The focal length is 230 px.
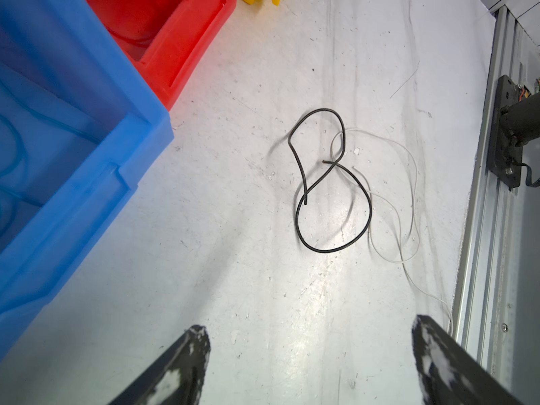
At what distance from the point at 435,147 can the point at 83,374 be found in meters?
0.393

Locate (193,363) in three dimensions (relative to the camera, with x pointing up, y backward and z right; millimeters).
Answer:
(-56, -88, -27)

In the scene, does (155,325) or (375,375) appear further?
(375,375)

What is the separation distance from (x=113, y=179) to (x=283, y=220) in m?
0.121

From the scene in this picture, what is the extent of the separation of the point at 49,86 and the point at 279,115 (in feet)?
0.519

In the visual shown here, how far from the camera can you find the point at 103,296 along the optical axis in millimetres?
159

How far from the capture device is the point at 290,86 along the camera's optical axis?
8.98 inches

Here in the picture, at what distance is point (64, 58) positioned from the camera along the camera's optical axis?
117mm

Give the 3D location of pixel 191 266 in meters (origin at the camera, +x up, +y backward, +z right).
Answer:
(-0.044, -0.176, -0.056)

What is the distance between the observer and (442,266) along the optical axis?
9.85 inches

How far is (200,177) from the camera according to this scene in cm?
18.9

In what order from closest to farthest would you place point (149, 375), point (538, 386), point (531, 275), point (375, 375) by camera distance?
point (149, 375)
point (375, 375)
point (538, 386)
point (531, 275)

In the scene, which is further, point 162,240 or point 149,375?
point 162,240

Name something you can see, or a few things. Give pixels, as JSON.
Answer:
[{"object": "white cable", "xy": [416, 175]}]

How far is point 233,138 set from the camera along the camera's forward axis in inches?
7.94

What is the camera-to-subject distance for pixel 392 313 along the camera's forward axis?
21.9cm

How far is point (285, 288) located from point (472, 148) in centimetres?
34.4

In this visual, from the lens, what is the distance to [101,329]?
156 millimetres
